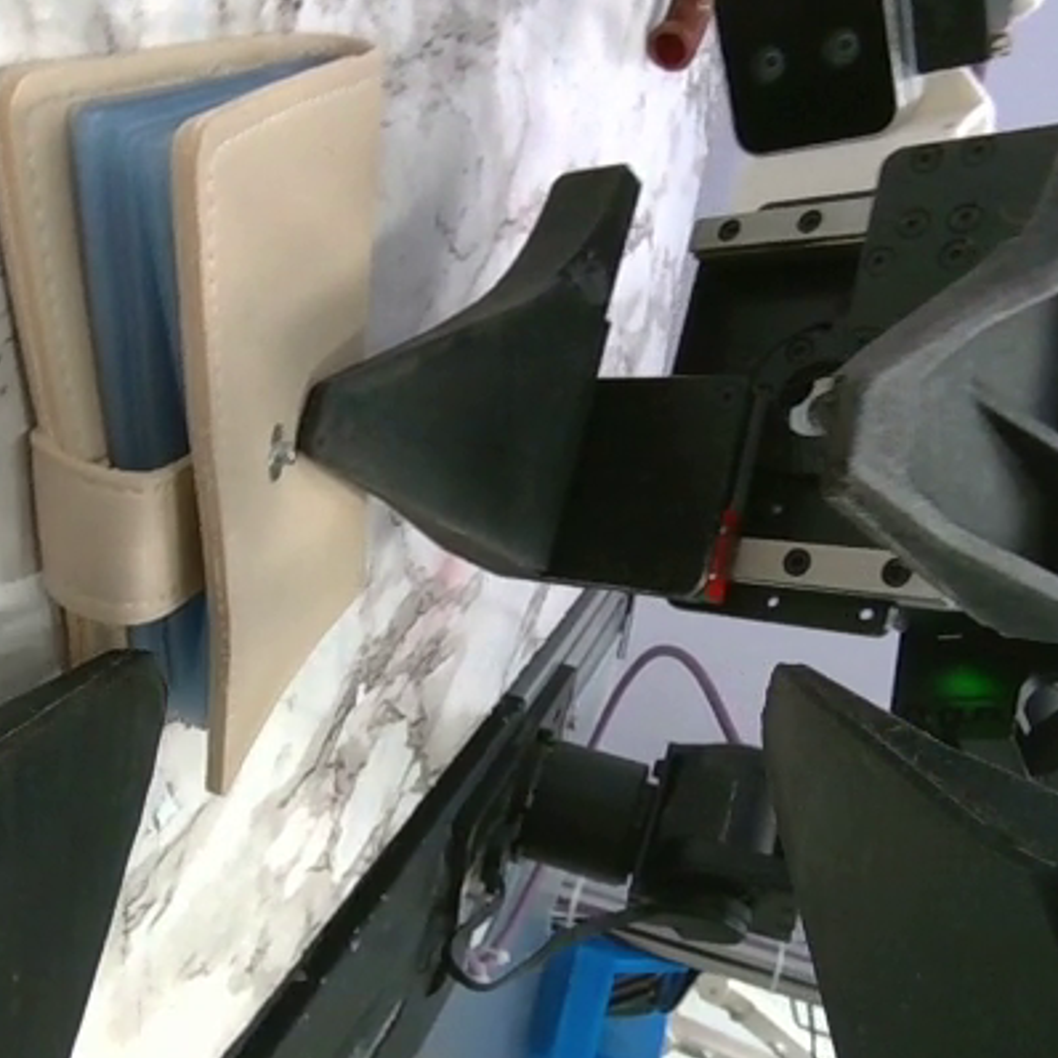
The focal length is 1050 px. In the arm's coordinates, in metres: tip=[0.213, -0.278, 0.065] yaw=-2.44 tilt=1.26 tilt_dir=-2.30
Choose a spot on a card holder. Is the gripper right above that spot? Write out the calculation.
Card holder: pixel (182, 190)
Spot straight below the gripper: (243, 639)
Gap right in the image ~ 0.008 m (measured parallel to the ground, though from here the point appears left of the landing spot)
Gap up in the image ~ 0.067 m
Image right, in the arm's axes = (cos(yaw), sin(yaw)) = (cos(-2.44), sin(-2.44)) = (-0.764, -0.645)
Image up, in the arm's axes = (-sin(yaw), cos(yaw)) = (0.645, -0.764)
Move = gap right * image right + gap up * image up = 0.008 * (-0.764, -0.645) + 0.067 * (0.645, -0.764) = (0.037, -0.056) m
Target = tip + move = (0.213, -0.278) + (0.037, -0.056) = (0.250, -0.334) m
Distance to move = sqrt(0.037**2 + (-0.056)**2) = 0.067 m
Lined up (within 0.02 m)? 0.067 >= 0.02, so no
